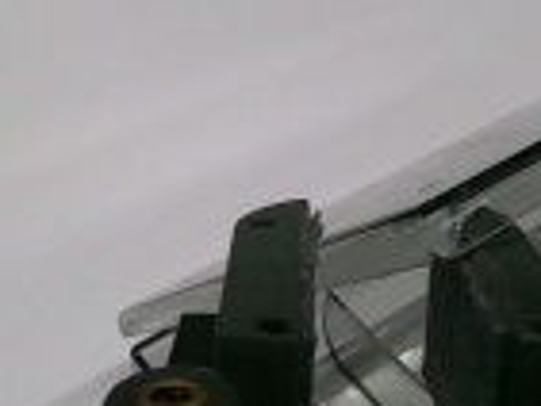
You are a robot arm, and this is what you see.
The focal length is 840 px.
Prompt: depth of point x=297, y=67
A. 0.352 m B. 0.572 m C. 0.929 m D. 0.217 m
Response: A

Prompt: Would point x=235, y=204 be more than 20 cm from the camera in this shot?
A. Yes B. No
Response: A

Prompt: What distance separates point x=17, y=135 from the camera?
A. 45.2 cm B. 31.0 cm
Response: B

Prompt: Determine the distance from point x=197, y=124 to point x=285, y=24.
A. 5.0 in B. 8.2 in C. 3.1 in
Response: C

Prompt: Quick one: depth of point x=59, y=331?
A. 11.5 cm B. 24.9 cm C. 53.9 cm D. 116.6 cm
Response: B

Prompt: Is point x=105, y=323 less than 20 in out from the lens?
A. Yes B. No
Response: A

